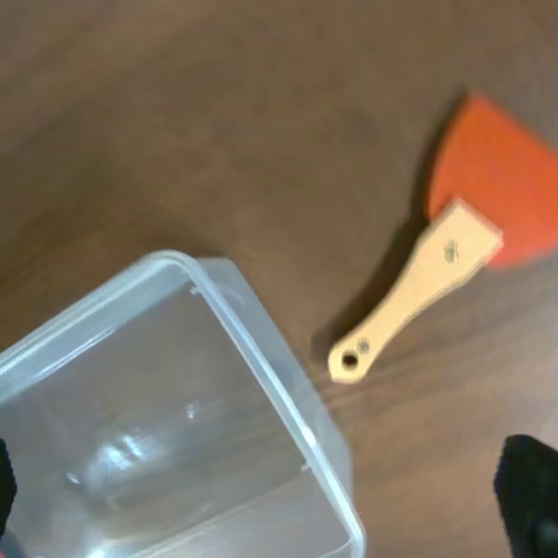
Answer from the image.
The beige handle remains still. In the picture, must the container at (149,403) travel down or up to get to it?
up
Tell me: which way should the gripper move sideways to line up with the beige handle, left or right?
right
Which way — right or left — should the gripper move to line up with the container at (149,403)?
left
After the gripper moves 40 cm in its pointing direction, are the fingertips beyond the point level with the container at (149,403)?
yes
